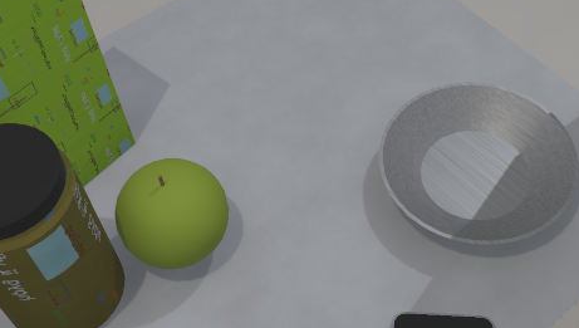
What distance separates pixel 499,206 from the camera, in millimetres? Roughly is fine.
584 mm
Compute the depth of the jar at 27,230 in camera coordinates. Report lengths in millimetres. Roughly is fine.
453 mm
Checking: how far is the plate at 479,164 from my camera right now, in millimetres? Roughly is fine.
607 mm
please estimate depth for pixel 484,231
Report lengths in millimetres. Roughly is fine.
562 mm
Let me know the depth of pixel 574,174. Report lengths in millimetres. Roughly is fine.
571 mm
